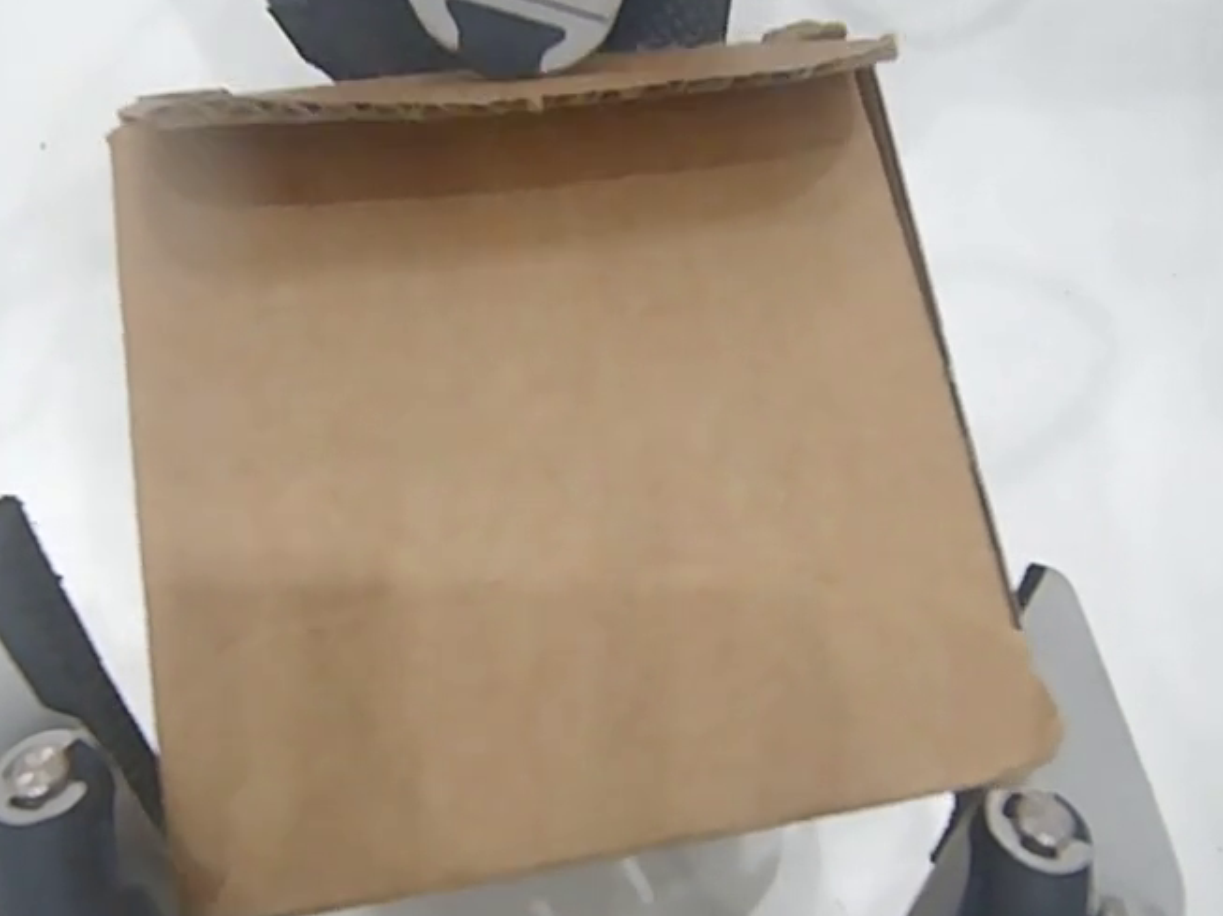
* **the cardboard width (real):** 8.2 cm
